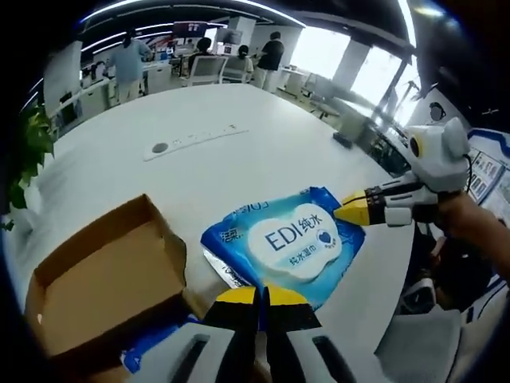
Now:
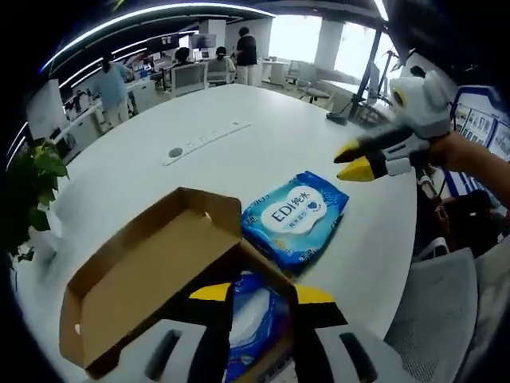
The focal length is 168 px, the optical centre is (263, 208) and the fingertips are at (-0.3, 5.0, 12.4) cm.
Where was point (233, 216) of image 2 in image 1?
[179, 259]
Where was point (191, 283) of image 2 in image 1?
[129, 321]
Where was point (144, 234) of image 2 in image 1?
[103, 240]
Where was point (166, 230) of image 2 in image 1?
[123, 242]
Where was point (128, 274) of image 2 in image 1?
[83, 281]
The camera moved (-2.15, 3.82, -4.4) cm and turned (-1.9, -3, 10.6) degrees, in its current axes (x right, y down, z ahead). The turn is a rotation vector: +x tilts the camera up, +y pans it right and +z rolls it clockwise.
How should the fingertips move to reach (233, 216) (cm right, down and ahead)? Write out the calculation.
Same point in image 1: (179, 259)
Lens distortion: too large to triangulate
Depth by eye ≈ 16.5 cm
Right of the camera = (x − centre x) × depth ÷ focal length = (233 − 263) × 16.5 ÷ 168 = -2.9 cm
Down from the camera = (y − centre y) × depth ÷ focal length = (216 − 208) × 16.5 ÷ 168 = 0.8 cm
Offset = (right, down, depth) − fingertips = (-2.9, 0.8, 16.5) − (-0.3, 5.0, 12.4) = (-2.6, -4.2, 4.1) cm
Would closing now pinch that exact spot? no
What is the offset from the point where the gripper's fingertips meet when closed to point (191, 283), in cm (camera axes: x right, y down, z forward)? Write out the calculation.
Same point in image 1: (129, 321)
Lens distortion: too large to triangulate
Depth by eye ≈ 13.0 cm
Right of the camera ≈ -6.4 cm
Down from the camera ≈ 6.7 cm
Offset = (right, down, depth) − fingertips = (-6.4, 6.7, 13.0) − (-0.3, 5.0, 12.4) = (-6.1, 1.7, 0.6) cm
Would closing now pinch that exact spot? no
